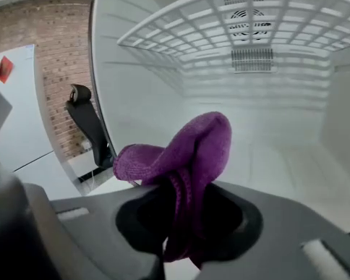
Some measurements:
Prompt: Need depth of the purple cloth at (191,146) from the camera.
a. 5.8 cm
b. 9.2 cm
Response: b

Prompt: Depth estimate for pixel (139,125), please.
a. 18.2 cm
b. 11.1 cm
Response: a

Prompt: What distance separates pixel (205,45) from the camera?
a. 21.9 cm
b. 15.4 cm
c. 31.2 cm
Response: b

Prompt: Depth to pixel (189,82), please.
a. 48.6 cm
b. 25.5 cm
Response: b

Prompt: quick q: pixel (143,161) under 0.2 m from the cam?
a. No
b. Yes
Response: b

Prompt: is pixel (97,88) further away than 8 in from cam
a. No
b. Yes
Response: a

